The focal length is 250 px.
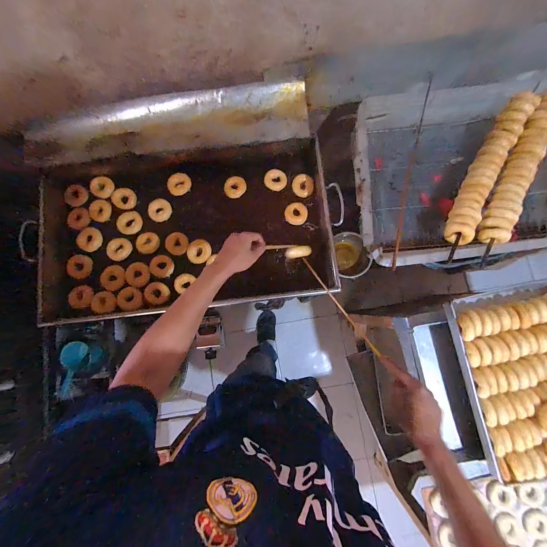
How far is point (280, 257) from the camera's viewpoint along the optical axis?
0.788 meters

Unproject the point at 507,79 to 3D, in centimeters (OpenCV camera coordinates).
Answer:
(68.2, -56.3, 73.6)

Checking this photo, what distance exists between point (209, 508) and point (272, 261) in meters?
0.618

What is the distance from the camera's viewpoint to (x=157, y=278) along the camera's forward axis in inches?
30.45

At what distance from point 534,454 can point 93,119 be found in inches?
56.61

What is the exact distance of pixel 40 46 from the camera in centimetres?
53.7

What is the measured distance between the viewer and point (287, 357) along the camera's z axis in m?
1.508

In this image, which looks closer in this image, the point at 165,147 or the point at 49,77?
the point at 49,77

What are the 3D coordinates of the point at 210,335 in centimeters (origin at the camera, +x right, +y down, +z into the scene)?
(-22.3, 21.9, 89.4)

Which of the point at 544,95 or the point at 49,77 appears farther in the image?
the point at 544,95

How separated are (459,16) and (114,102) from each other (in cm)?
94.9

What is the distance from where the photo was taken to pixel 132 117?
0.714 meters

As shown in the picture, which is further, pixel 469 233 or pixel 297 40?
pixel 469 233

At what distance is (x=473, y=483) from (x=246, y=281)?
0.869 metres

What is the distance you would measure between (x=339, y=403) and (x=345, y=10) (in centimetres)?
169.2

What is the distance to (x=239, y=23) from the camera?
1.856 ft

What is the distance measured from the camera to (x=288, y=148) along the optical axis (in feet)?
2.537

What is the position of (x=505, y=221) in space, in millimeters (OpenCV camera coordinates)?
(631, -142, 688)

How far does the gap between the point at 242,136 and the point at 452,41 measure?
0.640 meters

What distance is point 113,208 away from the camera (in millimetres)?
804

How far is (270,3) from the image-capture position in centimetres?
55.3
